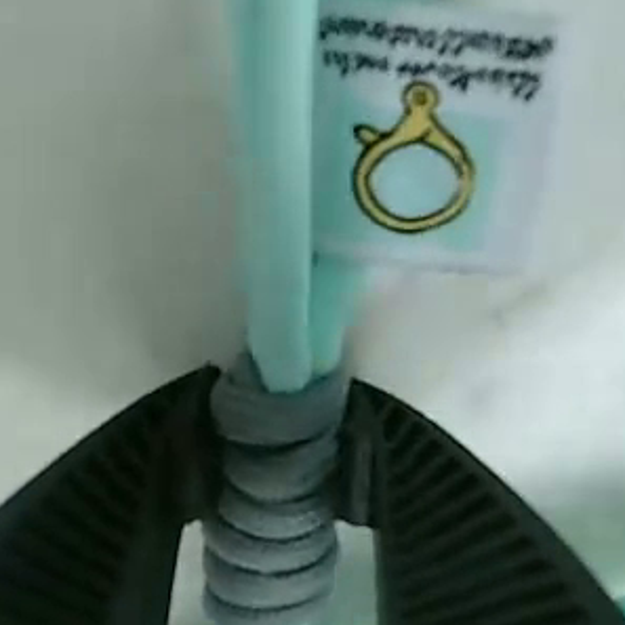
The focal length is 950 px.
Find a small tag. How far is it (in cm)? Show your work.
Position in the image: (438, 95)
Edge pixels: (419, 263), (442, 7)
Span in pixels = sqrt((442 - 419)^2 + (263 - 7)^2) = 257 px
True span ≈ 3.5 cm
Distance = focal length * true span / span in pixels = 950 * 3.5 / 257 = 12.9 cm
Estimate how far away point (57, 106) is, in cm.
13.3
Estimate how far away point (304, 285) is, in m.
0.125
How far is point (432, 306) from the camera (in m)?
0.147
